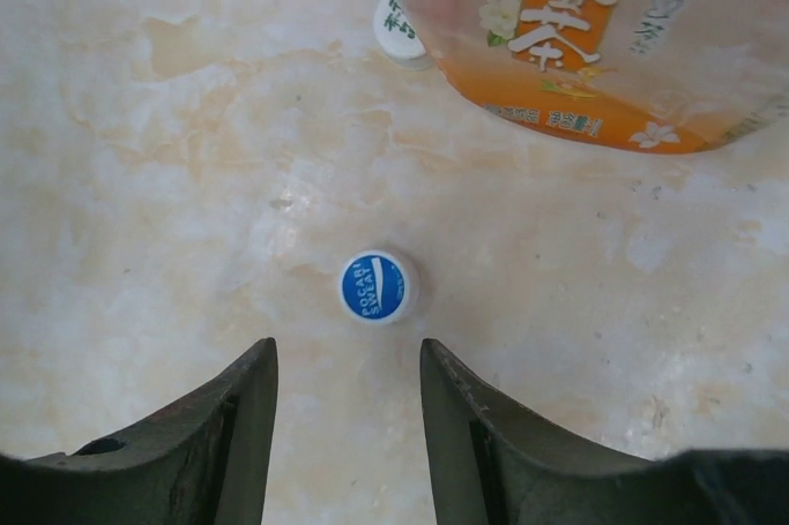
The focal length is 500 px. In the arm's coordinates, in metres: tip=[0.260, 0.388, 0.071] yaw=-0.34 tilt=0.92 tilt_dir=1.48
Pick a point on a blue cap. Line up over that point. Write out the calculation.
Blue cap: pixel (377, 285)
Spot straight below the gripper: (394, 331)
Offset right in the picture ≈ -0.003 m
Offset up in the picture ≈ 0.018 m
Picture right, in the arm's axes = (cos(yaw), sin(yaw)) = (cos(-0.34), sin(-0.34)) = (0.943, -0.333)
Picture up, in the arm's axes = (-sin(yaw), cos(yaw)) = (0.333, 0.943)
Move = offset right × picture right + offset up × picture up = -0.003 × (0.943, -0.333) + 0.018 × (0.333, 0.943) = (0.003, 0.018) m
Goal = tip + move = (0.260, 0.388) + (0.003, 0.018) = (0.263, 0.406) m
Distance to move = √(0.003² + 0.018²) = 0.018 m
Lined up before the move (within 0.02 m)? 0.018 < 0.02, so yes
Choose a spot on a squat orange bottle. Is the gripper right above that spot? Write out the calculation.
Squat orange bottle: pixel (625, 69)
Spot straight below the gripper: (394, 331)
Offset right in the picture ≈ 0.074 m
Offset up in the picture ≈ 0.075 m
Picture right, in the arm's axes = (cos(yaw), sin(yaw)) = (cos(-0.34), sin(-0.34)) = (0.943, -0.333)
Picture up, in the arm's axes = (-sin(yaw), cos(yaw)) = (0.333, 0.943)
Move = offset right × picture right + offset up × picture up = 0.074 × (0.943, -0.333) + 0.075 × (0.333, 0.943) = (0.095, 0.046) m
Goal = tip + move = (0.260, 0.388) + (0.095, 0.046) = (0.355, 0.434) m
Distance to move = √(0.095² + 0.046²) = 0.106 m
Lined up (within 0.02 m)? 0.106 ≥ 0.02, so no
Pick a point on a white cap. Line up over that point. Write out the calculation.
White cap: pixel (399, 39)
Spot straight below the gripper: (394, 331)
Offset right in the picture ≈ 0.005 m
Offset up in the picture ≈ 0.112 m
Picture right, in the arm's axes = (cos(yaw), sin(yaw)) = (cos(-0.34), sin(-0.34)) = (0.943, -0.333)
Picture up, in the arm's axes = (-sin(yaw), cos(yaw)) = (0.333, 0.943)
Move = offset right × picture right + offset up × picture up = 0.005 × (0.943, -0.333) + 0.112 × (0.333, 0.943) = (0.042, 0.104) m
Goal = tip + move = (0.260, 0.388) + (0.042, 0.104) = (0.302, 0.492) m
Distance to move = √(0.042² + 0.104²) = 0.112 m
Lined up before the move (within 0.02 m)? 0.112 ≥ 0.02, so no
